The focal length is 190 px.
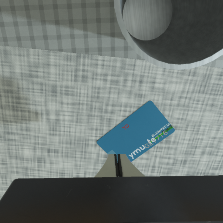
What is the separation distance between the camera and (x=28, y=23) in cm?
18.5

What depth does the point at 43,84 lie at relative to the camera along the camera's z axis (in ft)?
0.683

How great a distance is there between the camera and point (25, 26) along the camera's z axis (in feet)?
0.610

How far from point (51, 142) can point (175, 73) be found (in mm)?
171

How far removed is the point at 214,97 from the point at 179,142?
6.9 centimetres

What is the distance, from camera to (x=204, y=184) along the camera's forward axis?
0.110 m

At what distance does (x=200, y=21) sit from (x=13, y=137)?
0.755 ft

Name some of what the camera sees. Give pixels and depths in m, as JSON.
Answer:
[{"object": "cup", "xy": [183, 29], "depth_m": 0.161}, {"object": "card", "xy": [137, 132], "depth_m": 0.235}]

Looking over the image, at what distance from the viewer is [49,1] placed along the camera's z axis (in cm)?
17.9

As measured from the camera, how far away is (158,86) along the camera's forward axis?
215 millimetres

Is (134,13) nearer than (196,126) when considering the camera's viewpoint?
Yes

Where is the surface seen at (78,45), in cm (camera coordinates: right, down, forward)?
(-3.5, -6.9, 19.5)

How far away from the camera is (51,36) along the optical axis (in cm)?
19.0

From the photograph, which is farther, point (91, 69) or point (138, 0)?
point (91, 69)

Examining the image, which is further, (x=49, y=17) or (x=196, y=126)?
(x=196, y=126)

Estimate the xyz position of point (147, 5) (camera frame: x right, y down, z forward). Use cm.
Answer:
(3.4, -10.2, 18.2)

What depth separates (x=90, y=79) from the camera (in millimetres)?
209

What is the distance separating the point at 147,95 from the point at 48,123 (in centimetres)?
12.2
